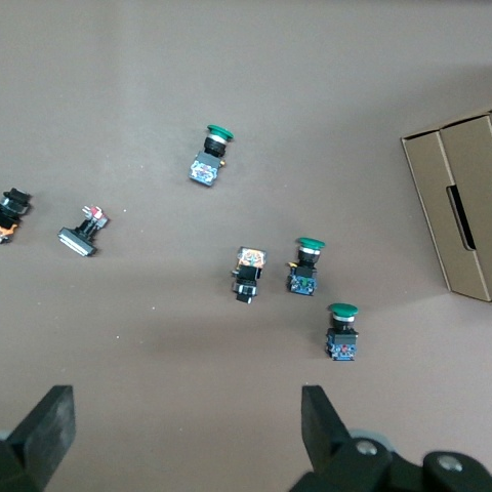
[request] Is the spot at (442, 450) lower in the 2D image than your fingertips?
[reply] yes
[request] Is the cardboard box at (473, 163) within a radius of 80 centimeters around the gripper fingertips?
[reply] yes
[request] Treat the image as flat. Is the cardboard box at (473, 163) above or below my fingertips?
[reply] above
